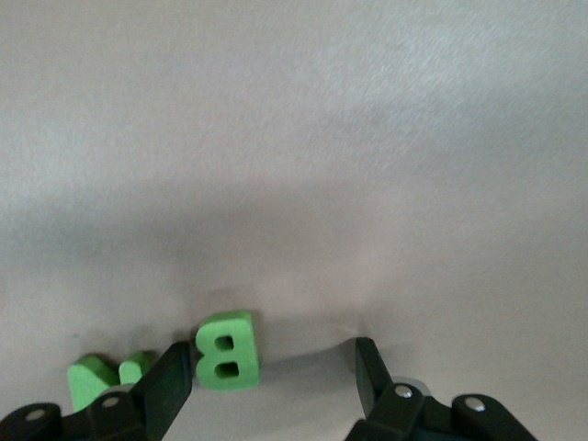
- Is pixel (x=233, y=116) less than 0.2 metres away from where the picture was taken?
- Yes
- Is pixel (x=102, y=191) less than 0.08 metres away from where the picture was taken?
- No
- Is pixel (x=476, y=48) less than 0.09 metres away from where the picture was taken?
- No
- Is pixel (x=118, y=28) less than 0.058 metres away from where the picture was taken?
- No
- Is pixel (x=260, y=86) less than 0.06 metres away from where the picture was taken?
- No
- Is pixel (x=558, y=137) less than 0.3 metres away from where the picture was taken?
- Yes
